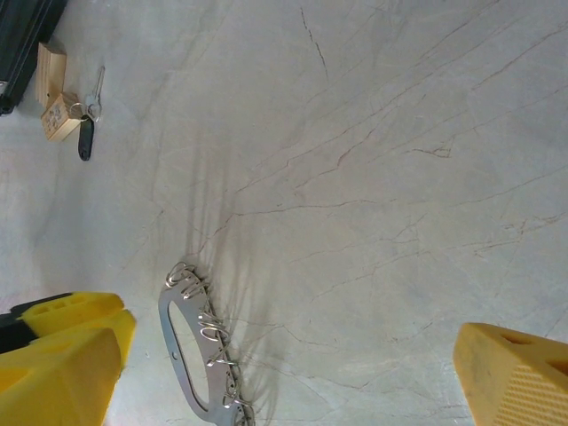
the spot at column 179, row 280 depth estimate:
30 cm.
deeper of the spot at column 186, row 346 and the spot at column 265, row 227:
The spot at column 186, row 346.
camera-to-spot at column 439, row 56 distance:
16 cm.
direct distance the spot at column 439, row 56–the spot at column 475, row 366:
14 cm.
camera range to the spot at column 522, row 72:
14 cm.
